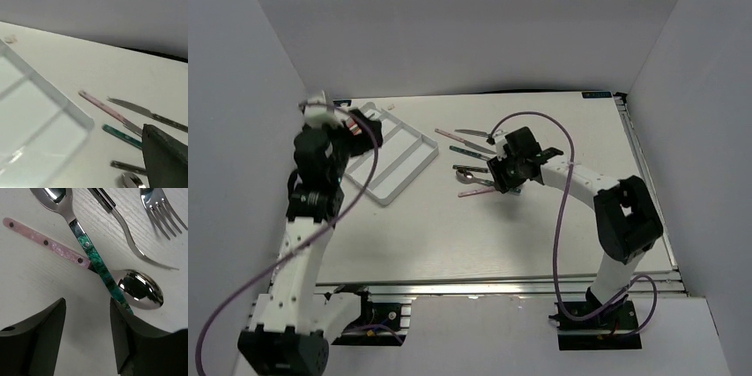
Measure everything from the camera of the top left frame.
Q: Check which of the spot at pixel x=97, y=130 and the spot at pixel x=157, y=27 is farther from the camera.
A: The spot at pixel x=157, y=27
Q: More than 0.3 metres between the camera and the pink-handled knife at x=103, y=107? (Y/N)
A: Y
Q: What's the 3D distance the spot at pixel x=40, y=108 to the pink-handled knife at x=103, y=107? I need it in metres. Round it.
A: 0.14 metres
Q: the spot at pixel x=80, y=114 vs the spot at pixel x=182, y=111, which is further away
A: The spot at pixel x=182, y=111
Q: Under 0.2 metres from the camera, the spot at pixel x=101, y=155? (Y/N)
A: N
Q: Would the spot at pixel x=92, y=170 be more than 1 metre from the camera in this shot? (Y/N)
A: N
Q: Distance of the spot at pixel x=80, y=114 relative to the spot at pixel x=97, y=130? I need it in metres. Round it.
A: 0.06 metres
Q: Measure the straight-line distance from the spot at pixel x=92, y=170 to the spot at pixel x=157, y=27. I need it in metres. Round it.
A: 0.40 metres
